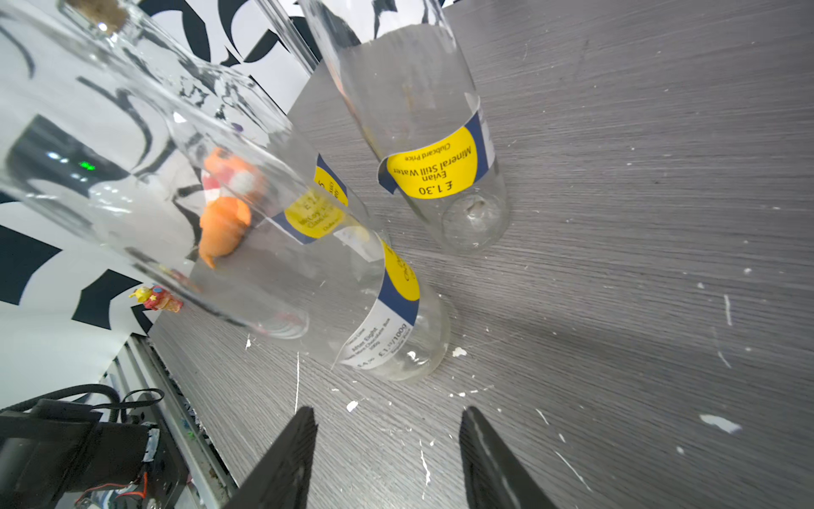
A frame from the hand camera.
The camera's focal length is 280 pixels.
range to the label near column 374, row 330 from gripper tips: 5 cm.
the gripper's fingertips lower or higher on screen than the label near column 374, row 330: Lower.
